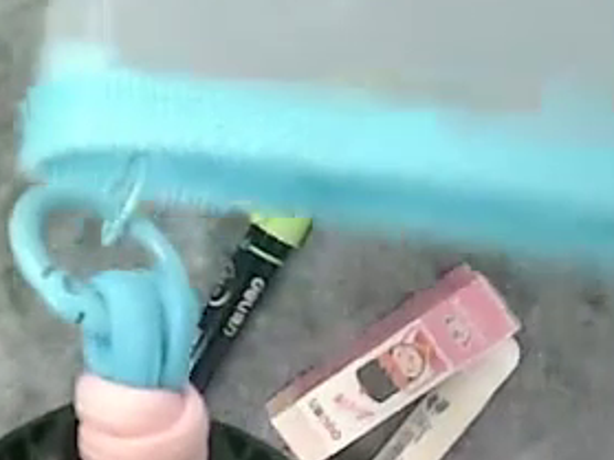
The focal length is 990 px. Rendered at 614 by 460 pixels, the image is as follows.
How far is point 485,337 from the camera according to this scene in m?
0.232

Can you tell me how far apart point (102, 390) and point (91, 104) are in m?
0.035

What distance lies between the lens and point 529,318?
0.820ft

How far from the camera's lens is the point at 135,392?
4.70 inches

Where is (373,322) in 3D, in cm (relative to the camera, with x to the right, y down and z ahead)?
(1.6, 2.3, 24.6)

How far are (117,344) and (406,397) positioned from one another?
129 mm

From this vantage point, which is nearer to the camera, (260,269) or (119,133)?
(119,133)

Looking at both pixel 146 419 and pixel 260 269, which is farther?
pixel 260 269

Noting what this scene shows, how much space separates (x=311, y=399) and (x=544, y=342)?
0.198 ft

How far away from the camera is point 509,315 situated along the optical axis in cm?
23.2

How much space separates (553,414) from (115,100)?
0.177 m

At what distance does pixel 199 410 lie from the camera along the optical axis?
12.4cm

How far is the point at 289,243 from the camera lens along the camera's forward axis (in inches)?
9.29

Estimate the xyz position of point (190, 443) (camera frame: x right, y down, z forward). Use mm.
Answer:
(-14, 27, 121)

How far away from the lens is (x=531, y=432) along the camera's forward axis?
0.254 m

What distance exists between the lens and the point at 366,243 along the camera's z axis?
24.3 centimetres

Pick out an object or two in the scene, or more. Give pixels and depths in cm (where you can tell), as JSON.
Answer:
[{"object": "blue strap", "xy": [133, 333], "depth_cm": 11.9}, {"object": "light blue ring", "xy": [62, 247]}, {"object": "black marker", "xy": [236, 300], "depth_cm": 23.7}]

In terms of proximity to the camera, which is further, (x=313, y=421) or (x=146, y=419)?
(x=313, y=421)
